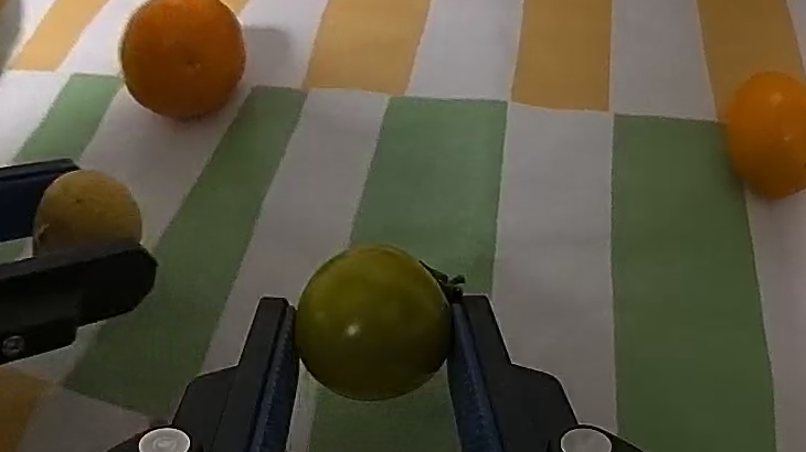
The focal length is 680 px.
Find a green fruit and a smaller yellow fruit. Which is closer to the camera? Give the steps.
Green fruit: pixel (371, 318), depth ≈ 10.8 cm
Smaller yellow fruit: pixel (83, 208), depth ≈ 14.0 cm
Comparison: 10.8 < 14.0
Closer: green fruit
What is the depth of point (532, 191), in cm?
18.3
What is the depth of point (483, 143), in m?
0.197
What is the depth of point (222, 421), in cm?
8.5
